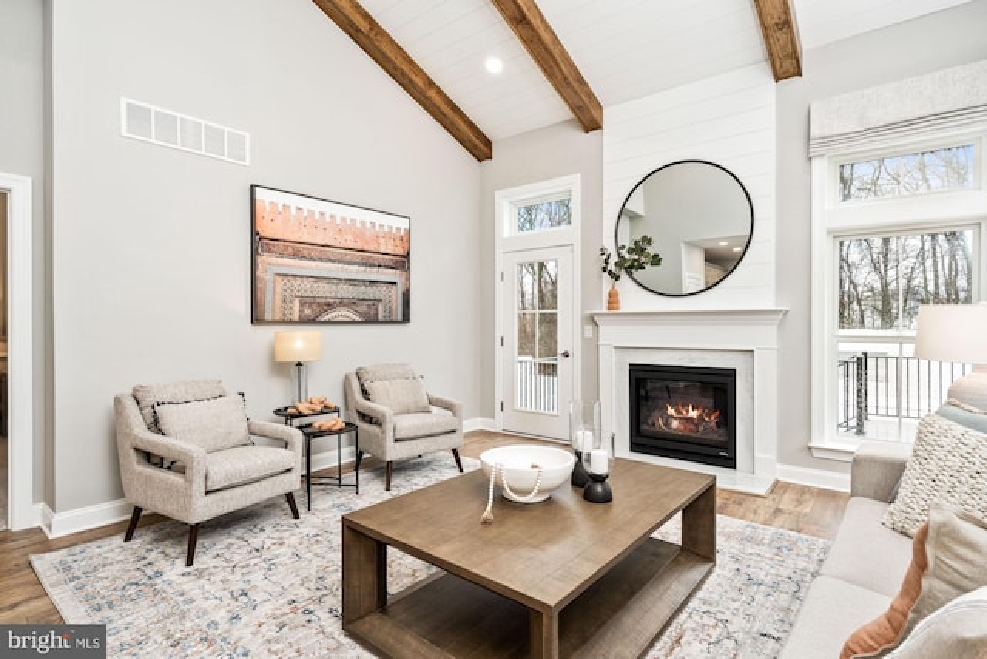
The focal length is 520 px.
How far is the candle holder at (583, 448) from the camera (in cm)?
218.0
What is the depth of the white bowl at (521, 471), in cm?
202.0
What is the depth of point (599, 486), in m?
2.072
